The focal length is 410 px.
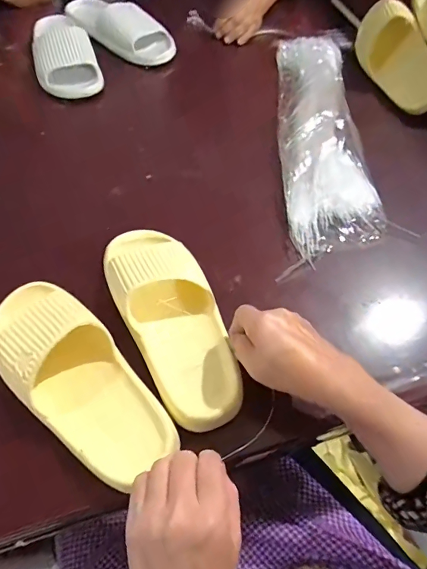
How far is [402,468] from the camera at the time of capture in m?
0.338

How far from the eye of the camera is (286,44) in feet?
2.497

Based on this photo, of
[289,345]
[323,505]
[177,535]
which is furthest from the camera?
[323,505]

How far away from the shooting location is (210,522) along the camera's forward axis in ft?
0.866

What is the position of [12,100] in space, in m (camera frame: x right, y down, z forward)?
(-0.376, -0.345, 0.759)

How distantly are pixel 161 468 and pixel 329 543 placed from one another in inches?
12.23

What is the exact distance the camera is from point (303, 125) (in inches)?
24.96

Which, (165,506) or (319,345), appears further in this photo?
(319,345)

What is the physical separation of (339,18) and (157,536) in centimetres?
100.7

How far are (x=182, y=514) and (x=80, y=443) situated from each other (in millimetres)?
147

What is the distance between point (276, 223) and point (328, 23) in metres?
0.600

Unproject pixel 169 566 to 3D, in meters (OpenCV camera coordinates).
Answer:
(-0.029, 0.183, 0.263)

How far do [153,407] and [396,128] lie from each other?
0.628m

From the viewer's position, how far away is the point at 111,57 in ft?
2.481

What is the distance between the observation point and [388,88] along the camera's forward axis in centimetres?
71.8

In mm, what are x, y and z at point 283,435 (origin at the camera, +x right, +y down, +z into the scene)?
(109, 233, 625)

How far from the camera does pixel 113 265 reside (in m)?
0.464

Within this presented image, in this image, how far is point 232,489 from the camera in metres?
0.313

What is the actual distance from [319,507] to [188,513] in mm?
347

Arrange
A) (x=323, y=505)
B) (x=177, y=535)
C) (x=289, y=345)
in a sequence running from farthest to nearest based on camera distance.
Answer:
(x=323, y=505) > (x=289, y=345) > (x=177, y=535)

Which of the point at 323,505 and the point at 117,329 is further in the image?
the point at 323,505

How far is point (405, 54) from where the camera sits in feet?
2.248

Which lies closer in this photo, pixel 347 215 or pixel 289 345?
pixel 289 345
